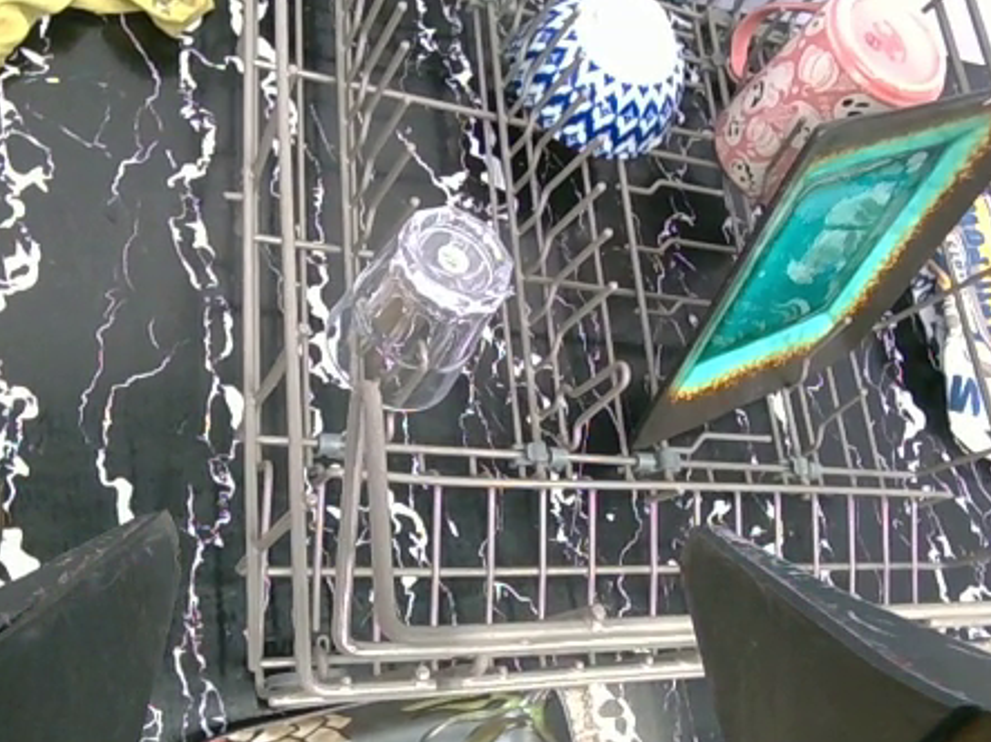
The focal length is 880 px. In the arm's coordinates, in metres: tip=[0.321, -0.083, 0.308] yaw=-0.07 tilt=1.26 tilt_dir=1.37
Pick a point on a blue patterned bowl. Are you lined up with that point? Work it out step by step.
Blue patterned bowl: pixel (618, 99)
Where the gripper would land if lowered straight down: (203, 683)
Offset right in the image ≈ 0.195 m
Offset up in the image ≈ 0.337 m
Image right, in the arm's axes = (cos(yaw), sin(yaw)) = (cos(-0.07), sin(-0.07)) = (0.998, -0.070)
Image up, in the arm's axes = (-sin(yaw), cos(yaw)) = (0.070, 0.998)
Move = offset right * image right + offset up * image up = 0.195 * (0.998, -0.070) + 0.337 * (0.070, 0.998) = (0.218, 0.323) m
New position = tip + move = (0.321, -0.083) + (0.218, 0.323) = (0.539, 0.240) m
Length of the move = sqrt(0.218^2 + 0.323^2) = 0.390 m
Lined up (within 0.02 m)? 0.390 >= 0.02, so no
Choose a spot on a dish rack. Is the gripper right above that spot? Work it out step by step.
Dish rack: pixel (479, 544)
Where the gripper would land if lowered straight down: (203, 683)
Offset right in the image ≈ 0.141 m
Offset up in the image ≈ 0.080 m
Image right, in the arm's axes = (cos(yaw), sin(yaw)) = (cos(-0.07), sin(-0.07)) = (0.998, -0.070)
Image up, in the arm's axes = (-sin(yaw), cos(yaw)) = (0.070, 0.998)
Move = offset right * image right + offset up * image up = 0.141 * (0.998, -0.070) + 0.080 * (0.070, 0.998) = (0.146, 0.070) m
New position = tip + move = (0.321, -0.083) + (0.146, 0.070) = (0.467, -0.013) m
Length of the move = sqrt(0.146^2 + 0.070^2) = 0.162 m
Lined up (within 0.02 m)? 0.162 >= 0.02, so no
